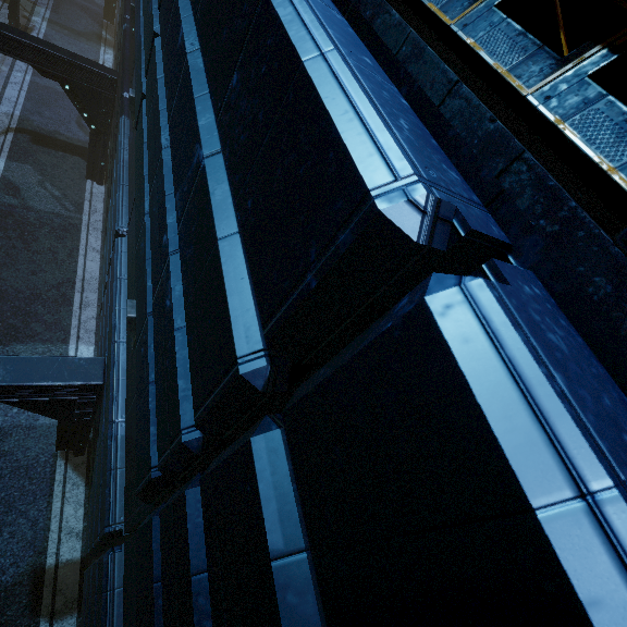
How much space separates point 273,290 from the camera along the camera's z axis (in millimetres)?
1318

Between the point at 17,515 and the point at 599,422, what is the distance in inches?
480

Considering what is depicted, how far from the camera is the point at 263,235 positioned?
56.3 inches

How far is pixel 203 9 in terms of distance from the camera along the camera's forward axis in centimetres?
268

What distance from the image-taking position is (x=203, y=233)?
7.05ft

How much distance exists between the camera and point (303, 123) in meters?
1.25

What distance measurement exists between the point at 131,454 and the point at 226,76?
4.81m

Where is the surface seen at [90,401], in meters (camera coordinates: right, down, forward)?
(-4.60, 1.81, 7.09)

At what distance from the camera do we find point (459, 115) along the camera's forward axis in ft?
4.00

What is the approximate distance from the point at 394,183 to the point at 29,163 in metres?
19.3

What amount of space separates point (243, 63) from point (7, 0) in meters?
30.4

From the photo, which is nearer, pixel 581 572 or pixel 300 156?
pixel 581 572

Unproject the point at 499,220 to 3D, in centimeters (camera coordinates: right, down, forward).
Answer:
(56, -28, 107)

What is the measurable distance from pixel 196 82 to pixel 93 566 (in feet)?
23.6

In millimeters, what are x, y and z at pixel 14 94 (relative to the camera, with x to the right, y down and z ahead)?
(-14158, -10372, 16353)

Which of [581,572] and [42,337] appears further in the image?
[42,337]

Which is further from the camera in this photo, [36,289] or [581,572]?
[36,289]

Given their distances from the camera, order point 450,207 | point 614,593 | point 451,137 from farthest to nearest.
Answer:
point 451,137 → point 450,207 → point 614,593

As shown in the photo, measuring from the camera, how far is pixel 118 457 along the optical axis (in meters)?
5.31

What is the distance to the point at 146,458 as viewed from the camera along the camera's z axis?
2.94m

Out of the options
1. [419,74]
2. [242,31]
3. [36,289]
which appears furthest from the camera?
[36,289]

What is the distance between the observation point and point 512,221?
1039mm

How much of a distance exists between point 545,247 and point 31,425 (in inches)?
501
